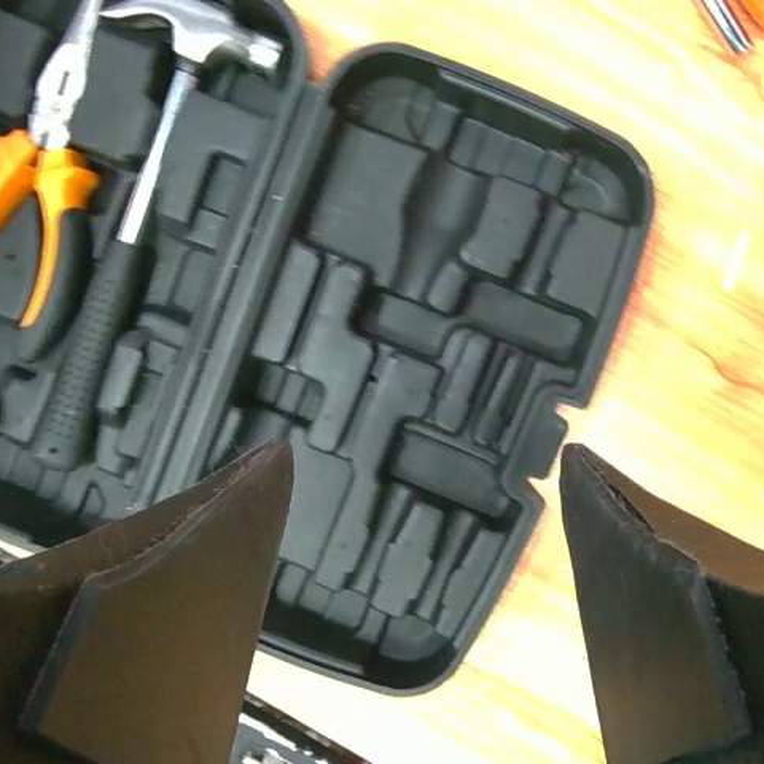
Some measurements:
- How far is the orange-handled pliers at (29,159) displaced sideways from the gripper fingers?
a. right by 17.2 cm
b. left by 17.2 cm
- b
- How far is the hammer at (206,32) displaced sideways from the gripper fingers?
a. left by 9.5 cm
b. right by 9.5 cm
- a
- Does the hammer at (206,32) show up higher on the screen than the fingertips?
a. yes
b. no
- a
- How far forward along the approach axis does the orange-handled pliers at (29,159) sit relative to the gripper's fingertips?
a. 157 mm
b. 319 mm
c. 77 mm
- a
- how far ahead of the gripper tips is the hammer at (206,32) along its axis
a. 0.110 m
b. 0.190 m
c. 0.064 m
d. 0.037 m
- b
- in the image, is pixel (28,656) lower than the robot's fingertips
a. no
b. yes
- b
